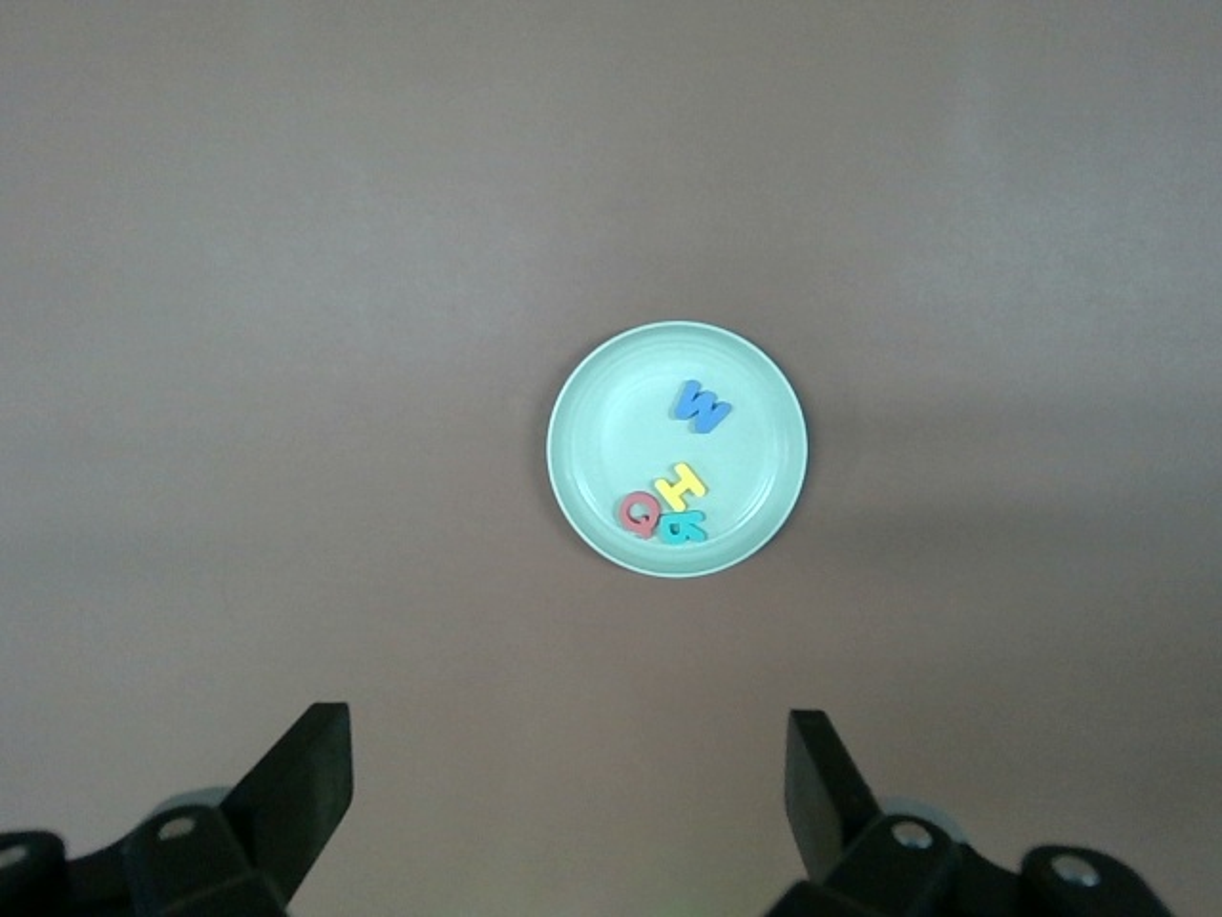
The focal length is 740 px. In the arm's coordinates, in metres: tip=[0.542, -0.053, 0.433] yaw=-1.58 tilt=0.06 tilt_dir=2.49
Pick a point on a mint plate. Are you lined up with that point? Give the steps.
Mint plate: at (611, 411)
Going straight down, the gripper lands at: (625, 468)
Offset right in the picture ≈ -0.010 m
Offset up in the picture ≈ 0.046 m
Picture right, in the arm's axes = (cos(yaw), sin(yaw)) = (cos(-1.58), sin(-1.58)) = (-0.009, -1.000)
Picture up, in the arm's axes = (-sin(yaw), cos(yaw)) = (1.000, -0.009)
Move = offset right × picture right + offset up × picture up = -0.010 × (-0.009, -1.000) + 0.046 × (1.000, -0.009) = (0.046, 0.010) m
Target = tip + move = (0.542, -0.053) + (0.046, 0.010) = (0.588, -0.043) m
Distance to move = √(0.046² + 0.010²) = 0.047 m
Lined up (within 0.02 m)? 0.047 ≥ 0.02, so no
